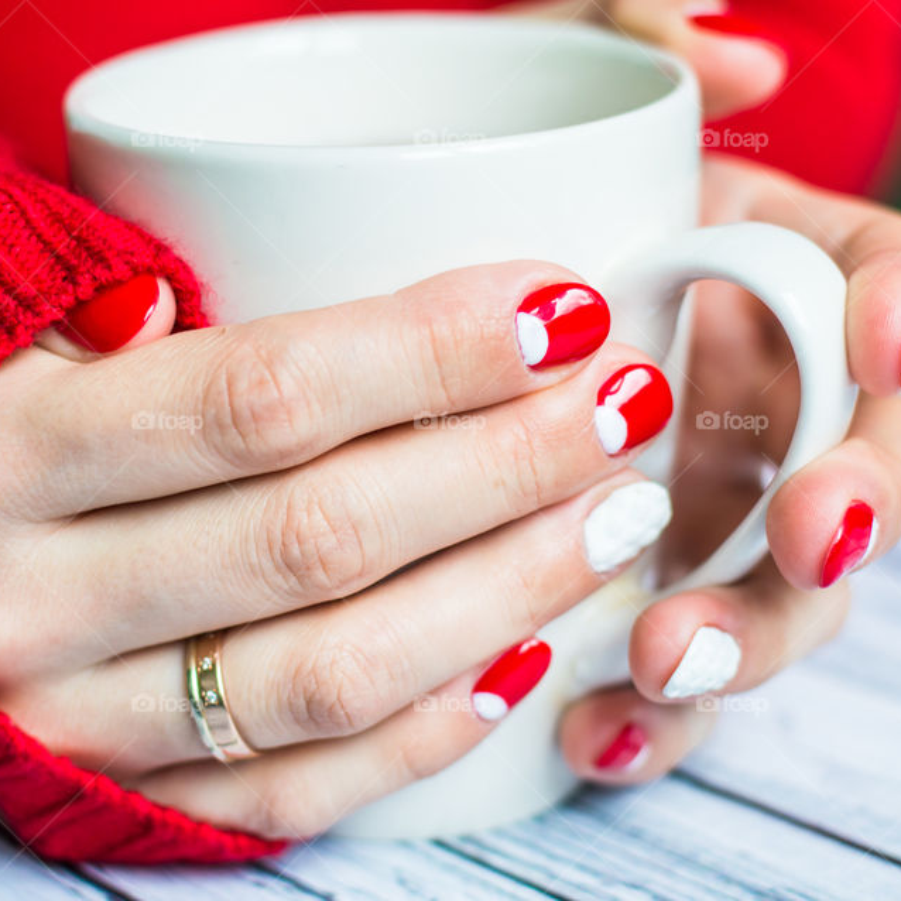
Give me the depth of the white ceramic mug. Reply in plain English.
=> The camera is 227mm from the white ceramic mug.
How long would a straight line from the ring on finger at <212, 699> to the white ceramic mug at <432, 201> be? Reply in plain English.
=> Straight line: 74mm.
Camera-to-point <44, 684> range? Reply in plain English.
=> 255mm.
